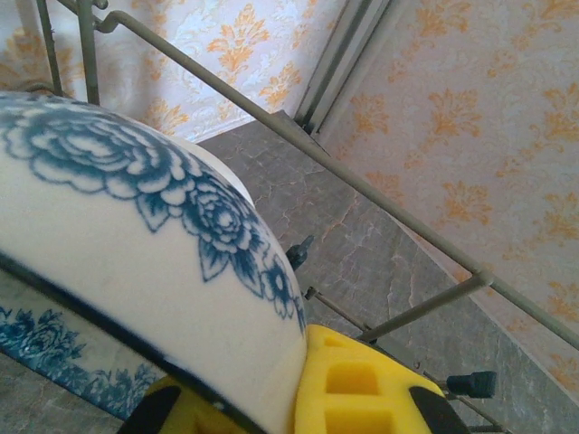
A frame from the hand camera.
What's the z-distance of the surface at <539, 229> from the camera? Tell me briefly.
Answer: The depth of the surface at <539, 229> is 33.4 centimeters.
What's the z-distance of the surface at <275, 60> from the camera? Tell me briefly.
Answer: The depth of the surface at <275, 60> is 32.5 centimeters.
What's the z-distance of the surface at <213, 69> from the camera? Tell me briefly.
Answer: The depth of the surface at <213, 69> is 27.6 centimeters.
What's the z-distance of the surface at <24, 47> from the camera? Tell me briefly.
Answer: The depth of the surface at <24, 47> is 17.1 centimeters.
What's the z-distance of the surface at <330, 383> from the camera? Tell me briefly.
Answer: The depth of the surface at <330, 383> is 7.3 centimeters.
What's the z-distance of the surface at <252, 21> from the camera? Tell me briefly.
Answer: The depth of the surface at <252, 21> is 26.7 centimeters.
